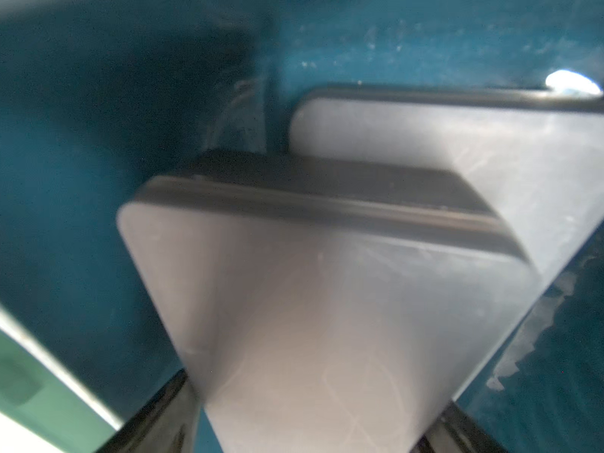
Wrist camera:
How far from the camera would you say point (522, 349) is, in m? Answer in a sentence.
Point (522, 349) sits about 0.106 m away.

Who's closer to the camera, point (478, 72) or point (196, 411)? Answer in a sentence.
I'd say point (478, 72).

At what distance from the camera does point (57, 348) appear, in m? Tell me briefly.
Depth: 0.064 m.

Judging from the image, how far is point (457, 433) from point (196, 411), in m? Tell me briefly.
~0.082 m

